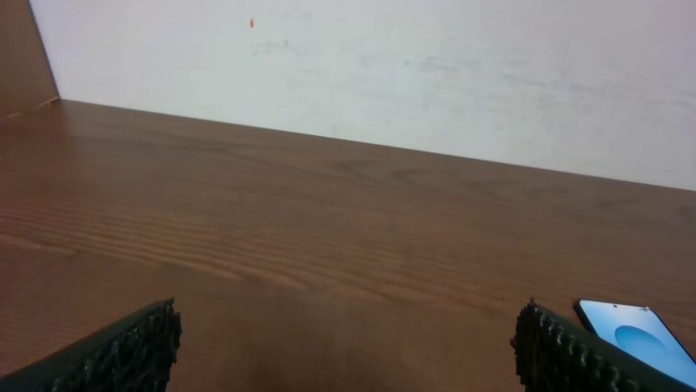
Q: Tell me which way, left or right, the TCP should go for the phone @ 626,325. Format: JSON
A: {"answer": "right"}
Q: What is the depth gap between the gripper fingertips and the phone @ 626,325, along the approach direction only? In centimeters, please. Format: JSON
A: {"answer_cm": 16.5}
